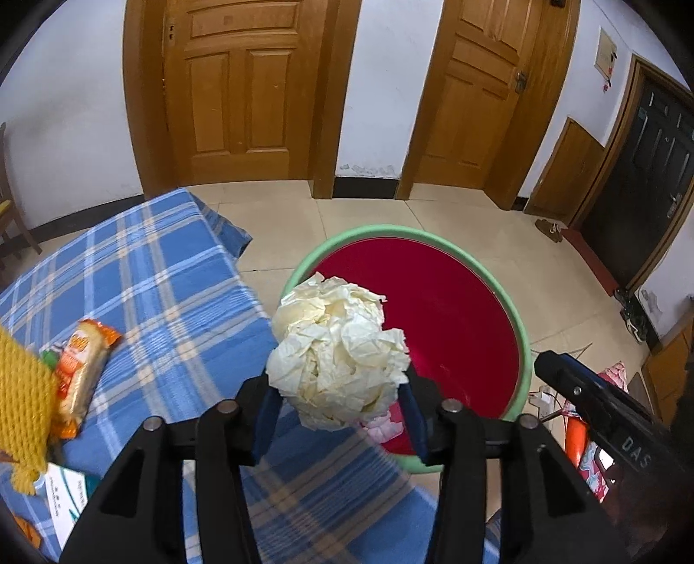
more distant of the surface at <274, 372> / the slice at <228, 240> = not in this picture
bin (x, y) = <523, 342>
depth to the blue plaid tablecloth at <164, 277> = 19.6cm
